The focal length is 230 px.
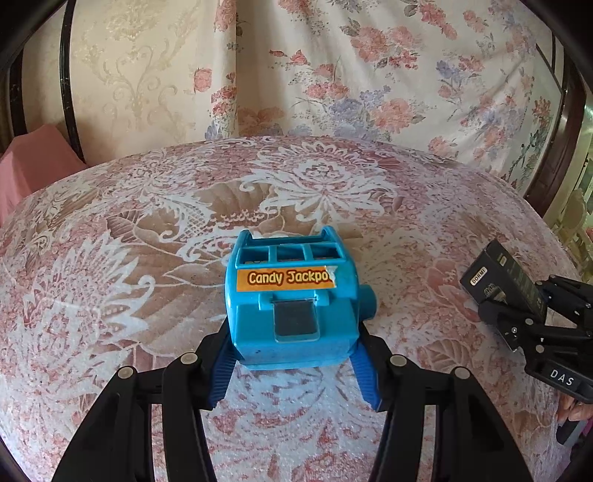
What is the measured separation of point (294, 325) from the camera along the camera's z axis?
0.078 metres

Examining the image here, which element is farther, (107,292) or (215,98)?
(215,98)

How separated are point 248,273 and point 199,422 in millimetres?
56

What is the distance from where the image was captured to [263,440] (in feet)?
0.279

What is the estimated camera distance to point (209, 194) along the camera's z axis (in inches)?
8.14

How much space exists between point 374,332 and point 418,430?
0.089 m

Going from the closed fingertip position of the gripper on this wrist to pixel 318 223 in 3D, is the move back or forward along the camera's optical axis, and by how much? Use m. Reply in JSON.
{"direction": "forward", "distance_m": 0.058}

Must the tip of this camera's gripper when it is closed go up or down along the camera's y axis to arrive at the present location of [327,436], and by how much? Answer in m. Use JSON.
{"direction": "down", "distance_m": 0.056}

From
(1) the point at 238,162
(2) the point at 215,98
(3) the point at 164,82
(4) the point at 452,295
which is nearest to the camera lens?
(4) the point at 452,295

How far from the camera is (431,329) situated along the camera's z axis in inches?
5.07

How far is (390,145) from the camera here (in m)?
0.366

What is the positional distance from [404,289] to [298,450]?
0.125 meters

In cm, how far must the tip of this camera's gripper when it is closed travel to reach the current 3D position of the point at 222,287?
4.9

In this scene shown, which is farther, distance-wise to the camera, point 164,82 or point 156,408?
point 164,82

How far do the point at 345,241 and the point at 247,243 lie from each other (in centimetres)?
9.5

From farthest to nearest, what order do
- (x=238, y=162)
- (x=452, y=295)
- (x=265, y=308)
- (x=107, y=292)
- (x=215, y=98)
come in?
(x=215, y=98)
(x=238, y=162)
(x=452, y=295)
(x=107, y=292)
(x=265, y=308)

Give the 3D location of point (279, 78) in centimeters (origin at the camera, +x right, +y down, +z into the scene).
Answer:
(-3.1, -40.7, 40.4)

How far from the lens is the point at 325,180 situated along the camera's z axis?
23.9 cm

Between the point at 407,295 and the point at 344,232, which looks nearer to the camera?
the point at 407,295

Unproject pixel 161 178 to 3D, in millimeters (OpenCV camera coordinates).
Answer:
(-154, -91, 225)

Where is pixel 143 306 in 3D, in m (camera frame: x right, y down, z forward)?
(-0.098, 0.033, 0.124)

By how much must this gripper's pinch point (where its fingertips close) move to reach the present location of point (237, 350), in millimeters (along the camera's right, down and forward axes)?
(-22, 3, -47)

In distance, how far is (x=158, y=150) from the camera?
0.281m

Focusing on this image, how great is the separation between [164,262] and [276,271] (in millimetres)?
110

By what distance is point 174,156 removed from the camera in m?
0.265

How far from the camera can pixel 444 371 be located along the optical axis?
0.356 ft

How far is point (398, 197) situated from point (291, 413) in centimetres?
23.3
